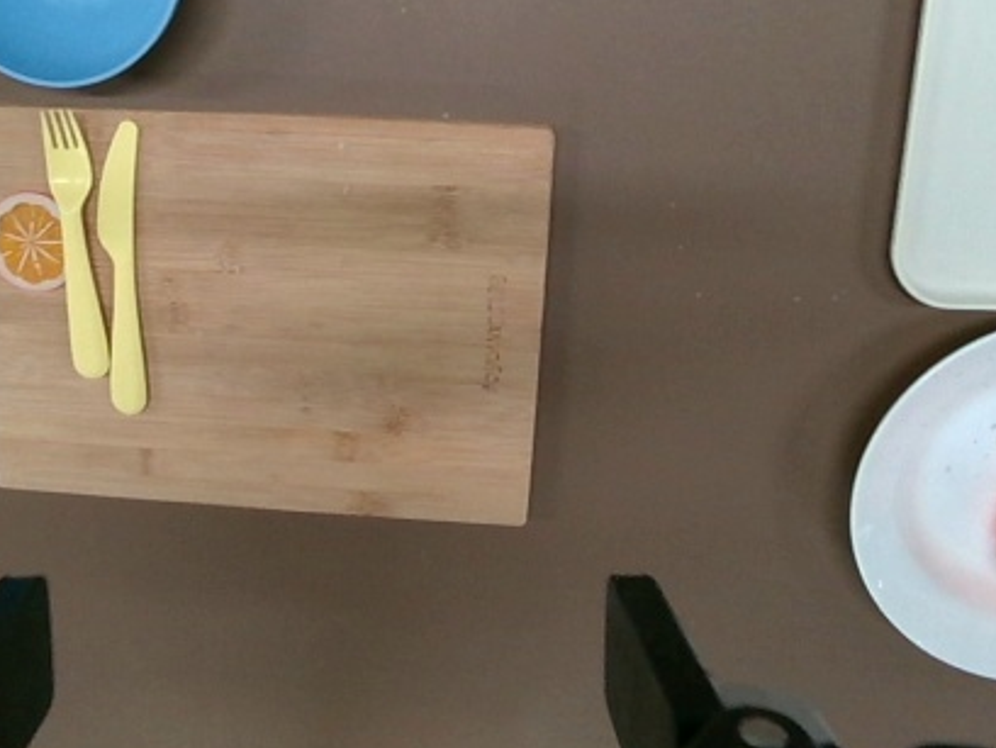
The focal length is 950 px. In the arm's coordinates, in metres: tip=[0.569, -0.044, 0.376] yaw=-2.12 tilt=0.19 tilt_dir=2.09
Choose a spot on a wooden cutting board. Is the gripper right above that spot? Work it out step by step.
Wooden cutting board: at (342, 271)
Going straight down, the gripper lands at: (433, 180)
Error right in the image ≈ -0.052 m
Error up in the image ≈ -0.052 m
Image right, in the arm's axes = (cos(yaw), sin(yaw)) = (cos(-2.12), sin(-2.12)) = (-0.522, -0.853)
Image up, in the arm's axes = (-sin(yaw), cos(yaw)) = (0.853, -0.522)
Move = error right · image right + error up · image up = -0.052 · (-0.522, -0.853) + (-0.052) · (0.853, -0.522) = (-0.017, 0.072) m
Goal = tip + move = (0.569, -0.044) + (-0.017, 0.072) = (0.552, 0.028) m
Distance to move = √((-0.017)² + 0.072²) = 0.074 m
Lined up (within 0.02 m)? 0.074 ≥ 0.02, so no
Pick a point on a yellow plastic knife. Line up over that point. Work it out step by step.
Yellow plastic knife: at (115, 215)
Going straight down, the gripper lands at: (433, 180)
Error right in the image ≈ -0.181 m
Error up in the image ≈ -0.019 m
Image right, in the arm's axes = (cos(yaw), sin(yaw)) = (cos(-2.12), sin(-2.12)) = (-0.522, -0.853)
Image up, in the arm's axes = (-sin(yaw), cos(yaw)) = (0.853, -0.522)
Move = error right · image right + error up · image up = -0.181 · (-0.522, -0.853) + (-0.019) · (0.853, -0.522) = (0.078, 0.164) m
Goal = tip + move = (0.569, -0.044) + (0.078, 0.164) = (0.647, 0.120) m
Distance to move = √(0.078² + 0.164²) = 0.182 m
Lined up before moving (within 0.02 m)? 0.182 ≥ 0.02, so no
